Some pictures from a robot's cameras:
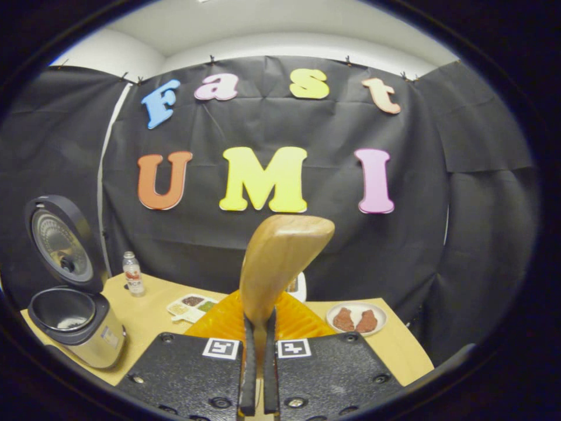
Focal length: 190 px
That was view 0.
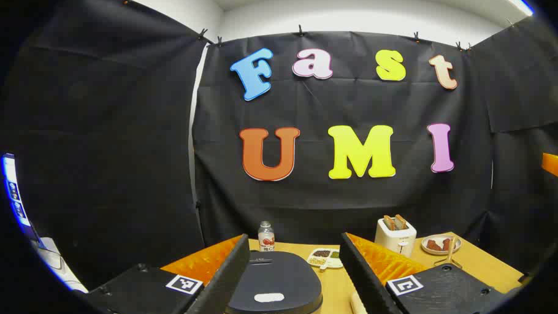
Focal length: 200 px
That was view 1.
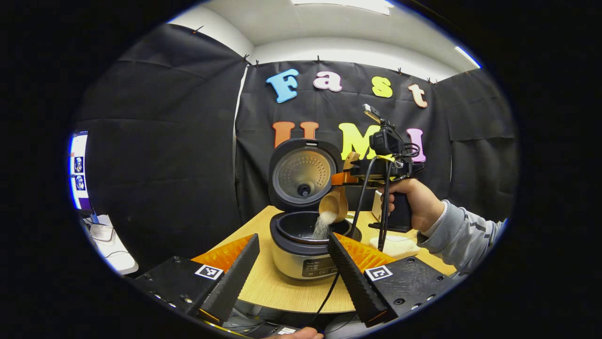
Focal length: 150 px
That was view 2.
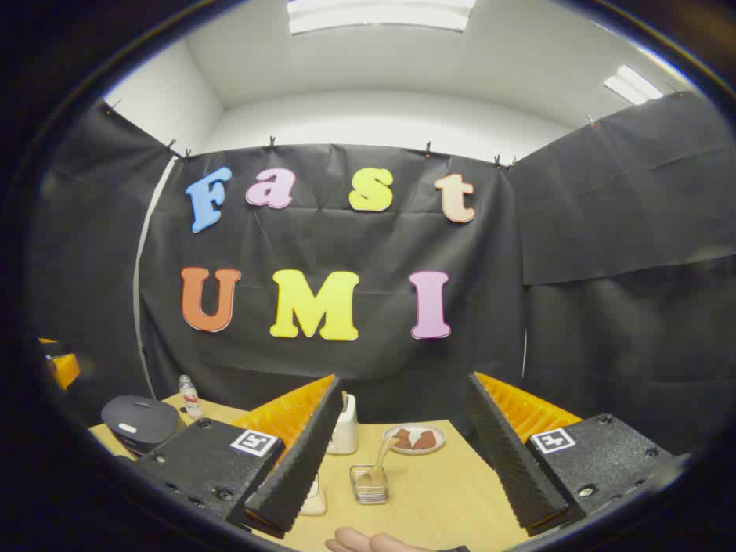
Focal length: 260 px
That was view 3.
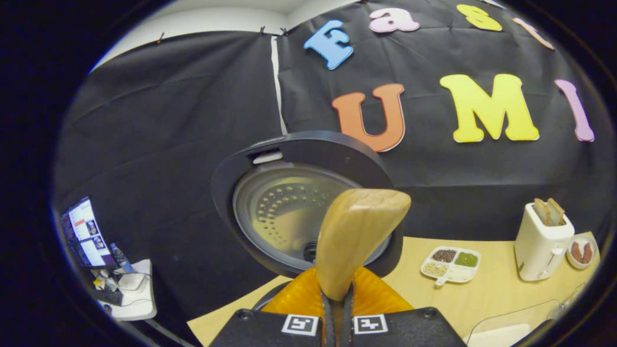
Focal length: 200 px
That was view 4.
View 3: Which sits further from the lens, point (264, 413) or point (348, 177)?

point (348, 177)

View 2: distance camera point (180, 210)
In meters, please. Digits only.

0.647

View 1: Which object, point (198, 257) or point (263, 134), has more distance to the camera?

point (263, 134)

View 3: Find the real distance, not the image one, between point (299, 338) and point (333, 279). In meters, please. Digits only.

0.307

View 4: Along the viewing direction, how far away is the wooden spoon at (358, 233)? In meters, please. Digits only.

0.081

